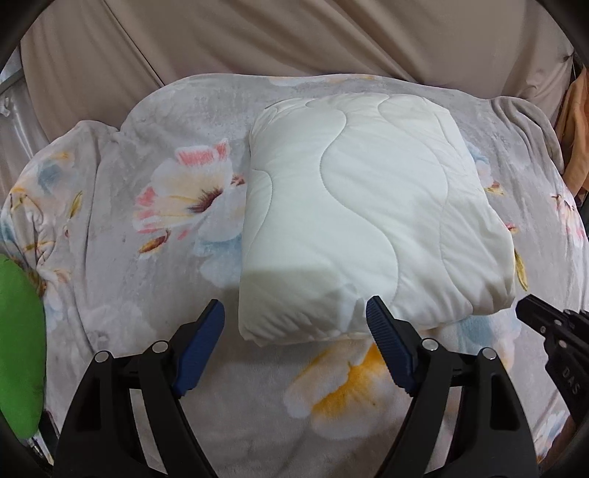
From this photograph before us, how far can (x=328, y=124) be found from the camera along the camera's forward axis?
0.616 feet

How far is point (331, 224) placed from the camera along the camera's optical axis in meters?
0.150

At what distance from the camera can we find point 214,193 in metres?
0.317

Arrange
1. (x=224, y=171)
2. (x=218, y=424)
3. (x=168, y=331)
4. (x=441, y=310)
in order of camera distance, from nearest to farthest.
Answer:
(x=441, y=310), (x=218, y=424), (x=168, y=331), (x=224, y=171)

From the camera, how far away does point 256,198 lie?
6.90 inches

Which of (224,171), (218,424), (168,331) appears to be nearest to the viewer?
(218,424)

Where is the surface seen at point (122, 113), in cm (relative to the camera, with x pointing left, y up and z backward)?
(43.3, 31.8, -38.6)

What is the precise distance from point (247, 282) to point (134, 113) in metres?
0.507

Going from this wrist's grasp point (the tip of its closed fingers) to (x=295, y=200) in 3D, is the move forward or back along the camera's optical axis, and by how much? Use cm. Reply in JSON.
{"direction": "forward", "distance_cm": 3.1}

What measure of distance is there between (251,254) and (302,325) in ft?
0.192

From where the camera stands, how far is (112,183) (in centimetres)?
34.1

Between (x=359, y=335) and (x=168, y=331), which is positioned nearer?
(x=359, y=335)

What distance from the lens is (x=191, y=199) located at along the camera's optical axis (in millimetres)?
315

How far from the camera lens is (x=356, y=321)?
14.2 cm

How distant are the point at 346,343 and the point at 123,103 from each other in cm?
66.2

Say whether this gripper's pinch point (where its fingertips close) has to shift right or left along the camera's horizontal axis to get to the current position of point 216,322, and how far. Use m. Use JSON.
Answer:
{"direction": "left", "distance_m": 0.037}

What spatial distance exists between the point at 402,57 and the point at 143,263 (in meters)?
0.655

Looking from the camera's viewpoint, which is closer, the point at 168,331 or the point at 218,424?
the point at 218,424

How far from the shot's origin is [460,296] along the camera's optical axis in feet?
0.439

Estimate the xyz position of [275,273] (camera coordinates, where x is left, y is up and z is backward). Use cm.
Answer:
(1.2, -2.1, -14.4)

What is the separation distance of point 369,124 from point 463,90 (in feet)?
1.924

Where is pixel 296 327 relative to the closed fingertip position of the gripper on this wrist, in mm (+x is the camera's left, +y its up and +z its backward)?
(-2, -24, -13)

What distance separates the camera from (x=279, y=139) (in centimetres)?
20.0

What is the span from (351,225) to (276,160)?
3.43 inches

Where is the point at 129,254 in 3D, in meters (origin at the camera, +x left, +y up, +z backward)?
(0.239, -0.022, -0.269)

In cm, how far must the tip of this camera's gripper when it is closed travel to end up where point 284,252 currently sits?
3.2

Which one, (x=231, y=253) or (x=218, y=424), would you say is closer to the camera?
(x=218, y=424)
